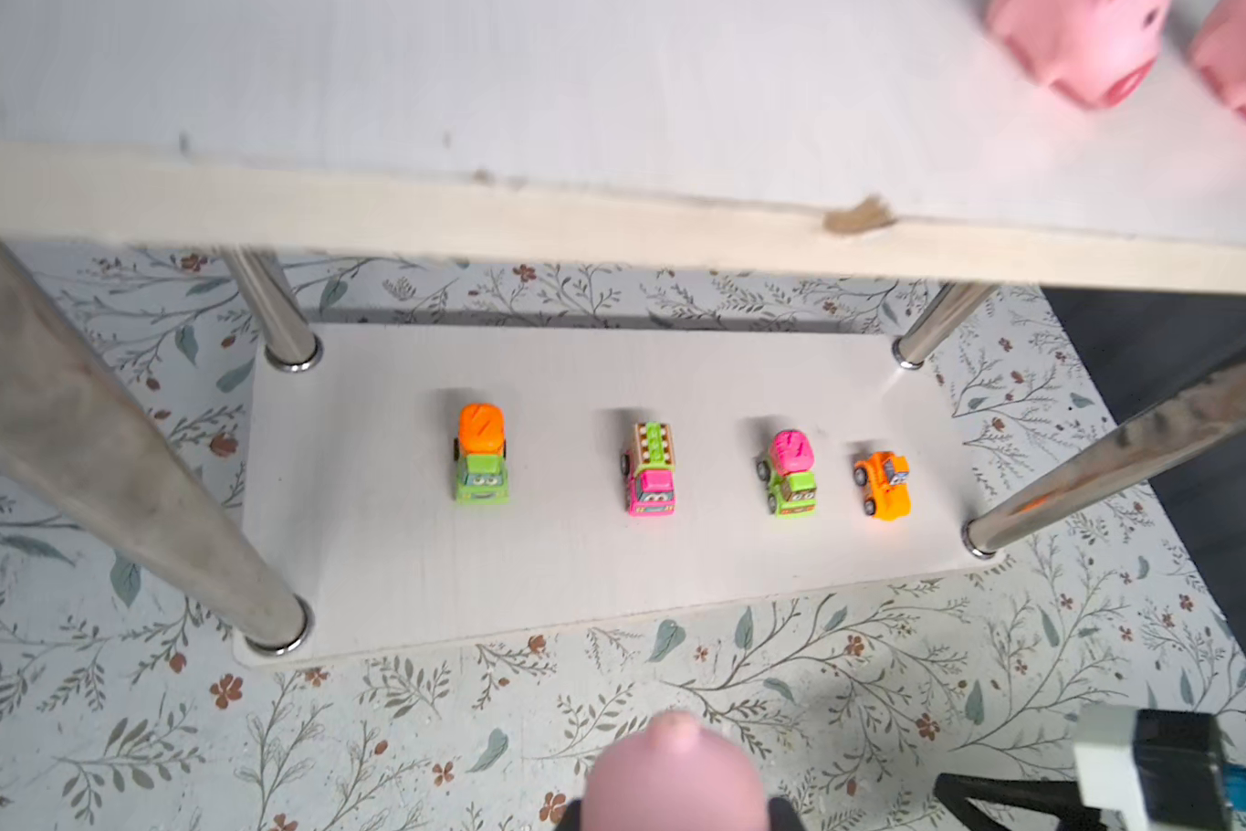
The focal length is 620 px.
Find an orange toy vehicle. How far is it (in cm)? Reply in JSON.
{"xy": [879, 473], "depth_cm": 43.5}
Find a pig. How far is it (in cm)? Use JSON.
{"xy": [1080, 1], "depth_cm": 15.0}
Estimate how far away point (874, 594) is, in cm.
49.7
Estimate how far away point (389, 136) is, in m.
0.10
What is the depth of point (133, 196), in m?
0.09
